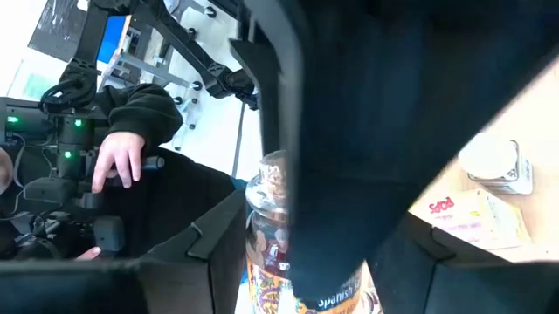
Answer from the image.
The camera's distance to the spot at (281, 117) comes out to 12.0 cm.
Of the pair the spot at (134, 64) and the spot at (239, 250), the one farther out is the spot at (134, 64).
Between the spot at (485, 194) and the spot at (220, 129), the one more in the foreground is the spot at (485, 194).
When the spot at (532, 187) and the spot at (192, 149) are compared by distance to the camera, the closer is the spot at (532, 187).
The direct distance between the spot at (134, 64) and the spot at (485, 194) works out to 351.4 cm.
